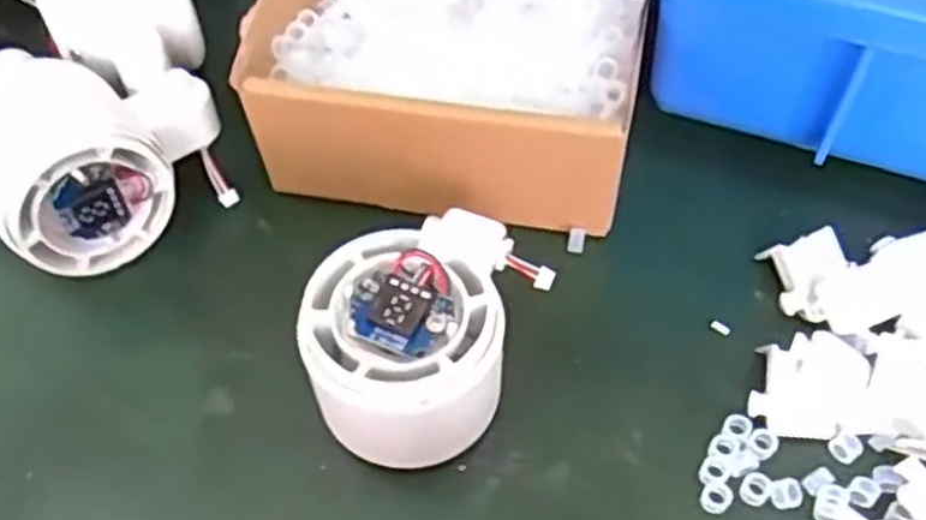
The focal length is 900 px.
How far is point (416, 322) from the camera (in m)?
0.247
